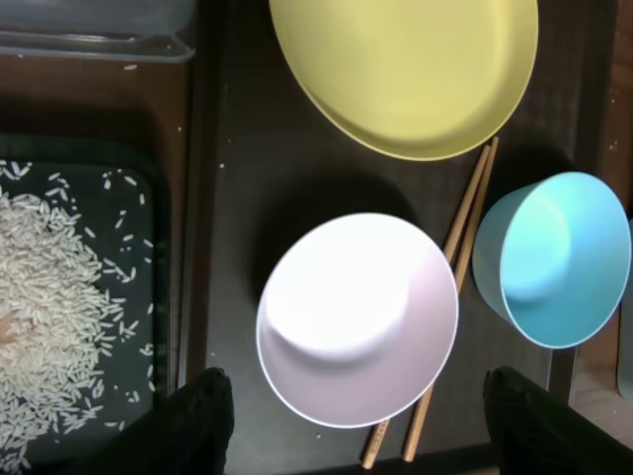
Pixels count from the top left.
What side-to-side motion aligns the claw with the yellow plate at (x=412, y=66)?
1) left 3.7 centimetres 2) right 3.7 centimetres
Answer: 2
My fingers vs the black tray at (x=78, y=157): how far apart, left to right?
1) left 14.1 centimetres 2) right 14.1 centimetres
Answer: 1
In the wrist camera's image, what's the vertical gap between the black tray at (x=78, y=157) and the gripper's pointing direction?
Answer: Up 1.4 centimetres
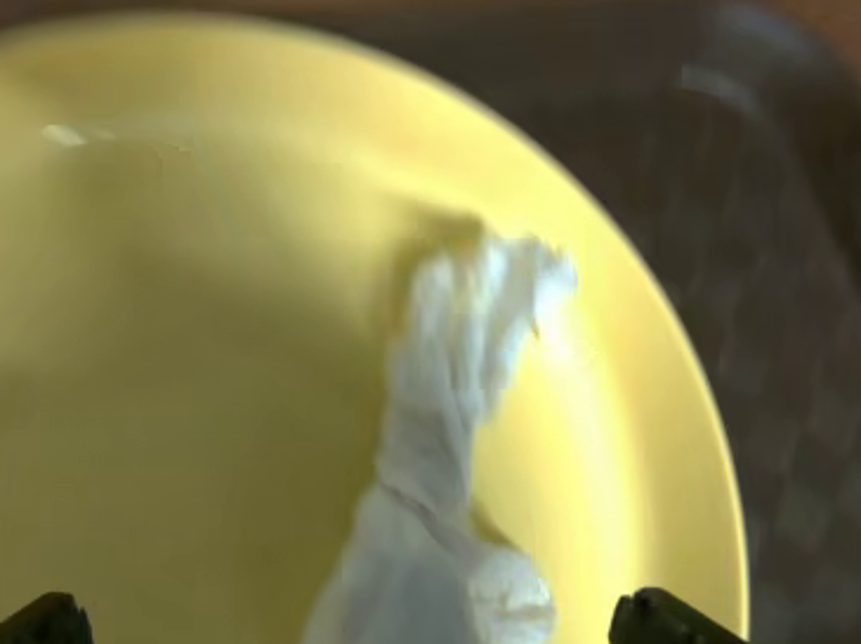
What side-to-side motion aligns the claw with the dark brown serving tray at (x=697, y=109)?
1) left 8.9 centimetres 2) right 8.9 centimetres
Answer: 2
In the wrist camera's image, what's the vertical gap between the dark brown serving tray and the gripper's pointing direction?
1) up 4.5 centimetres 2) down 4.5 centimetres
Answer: 1
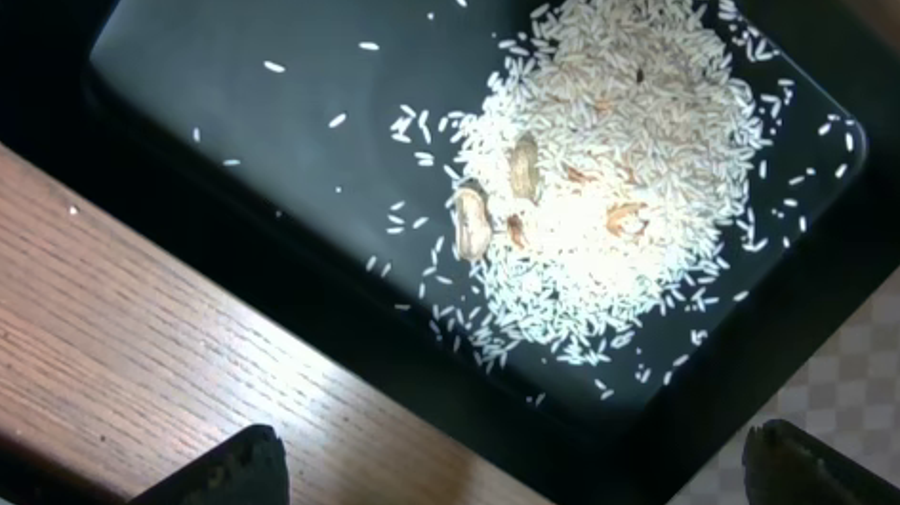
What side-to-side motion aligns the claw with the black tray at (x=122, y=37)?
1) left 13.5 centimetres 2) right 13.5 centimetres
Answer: 1
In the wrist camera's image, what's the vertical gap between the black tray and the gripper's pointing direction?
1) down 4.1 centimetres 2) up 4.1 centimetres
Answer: 2
